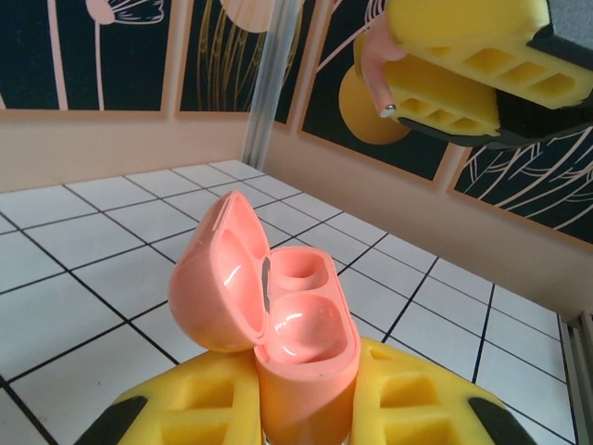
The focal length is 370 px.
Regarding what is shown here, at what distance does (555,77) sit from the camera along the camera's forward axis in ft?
0.35

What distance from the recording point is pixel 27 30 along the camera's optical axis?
17.05 inches

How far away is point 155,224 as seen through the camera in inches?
20.18

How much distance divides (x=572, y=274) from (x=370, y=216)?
369 mm

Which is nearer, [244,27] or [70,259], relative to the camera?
[70,259]

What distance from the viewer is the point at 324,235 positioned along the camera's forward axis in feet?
2.04

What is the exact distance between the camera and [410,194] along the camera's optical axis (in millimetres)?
734

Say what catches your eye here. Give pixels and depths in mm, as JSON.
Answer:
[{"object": "earbud", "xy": [375, 69], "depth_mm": 123}, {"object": "case", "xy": [278, 324], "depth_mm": 81}]

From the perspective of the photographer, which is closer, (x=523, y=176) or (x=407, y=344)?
(x=407, y=344)

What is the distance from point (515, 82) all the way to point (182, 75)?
0.64 meters

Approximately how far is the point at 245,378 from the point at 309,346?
16mm

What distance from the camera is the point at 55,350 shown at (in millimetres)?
298

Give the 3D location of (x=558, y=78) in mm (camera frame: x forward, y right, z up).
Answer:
(108, 78, 43)

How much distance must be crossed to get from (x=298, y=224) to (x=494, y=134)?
19.55 inches

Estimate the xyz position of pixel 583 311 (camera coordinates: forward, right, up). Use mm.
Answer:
(624, 496, -149)

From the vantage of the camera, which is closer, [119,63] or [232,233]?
[232,233]

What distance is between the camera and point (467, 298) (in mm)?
555

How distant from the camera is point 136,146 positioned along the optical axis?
2.062ft
